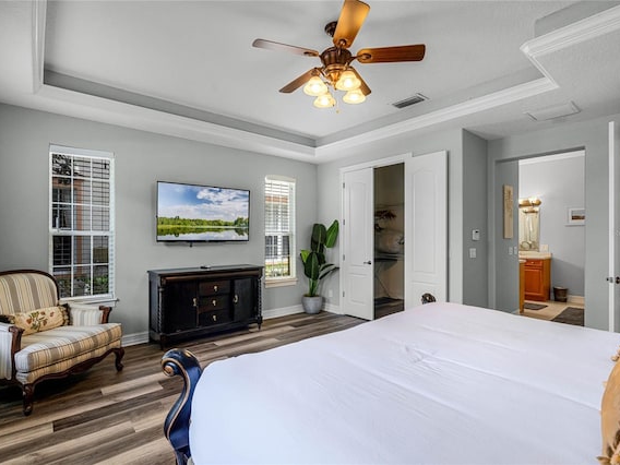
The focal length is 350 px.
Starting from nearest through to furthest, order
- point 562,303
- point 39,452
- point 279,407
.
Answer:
point 279,407 → point 39,452 → point 562,303

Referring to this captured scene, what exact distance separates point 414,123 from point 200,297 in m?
3.24

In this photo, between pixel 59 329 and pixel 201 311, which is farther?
pixel 201 311

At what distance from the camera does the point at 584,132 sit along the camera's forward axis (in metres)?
3.82

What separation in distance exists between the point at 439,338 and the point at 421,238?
2.71 meters

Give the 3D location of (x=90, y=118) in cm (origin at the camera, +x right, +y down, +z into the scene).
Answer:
(-234, -121, 363)

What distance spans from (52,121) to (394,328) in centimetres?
382

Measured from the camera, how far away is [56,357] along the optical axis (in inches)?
101

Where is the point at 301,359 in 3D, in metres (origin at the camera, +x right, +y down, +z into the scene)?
(-0.04, 0.56, 1.52)

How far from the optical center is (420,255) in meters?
4.42

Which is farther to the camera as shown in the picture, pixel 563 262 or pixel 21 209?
pixel 563 262

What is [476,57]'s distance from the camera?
9.79ft

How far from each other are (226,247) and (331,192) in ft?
6.46

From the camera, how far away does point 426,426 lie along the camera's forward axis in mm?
1005

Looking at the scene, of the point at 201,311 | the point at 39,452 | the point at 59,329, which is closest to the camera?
the point at 39,452

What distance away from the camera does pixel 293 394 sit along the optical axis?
3.92 feet

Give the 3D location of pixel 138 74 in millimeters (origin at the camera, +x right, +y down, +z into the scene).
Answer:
(-1612, -1477, 3211)

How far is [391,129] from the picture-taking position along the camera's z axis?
4340 millimetres

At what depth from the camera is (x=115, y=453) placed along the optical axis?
1.98 metres

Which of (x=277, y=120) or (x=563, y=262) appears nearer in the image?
(x=277, y=120)

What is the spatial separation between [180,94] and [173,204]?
1.27m

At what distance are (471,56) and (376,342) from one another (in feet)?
8.44

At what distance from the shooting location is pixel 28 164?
3.34 metres
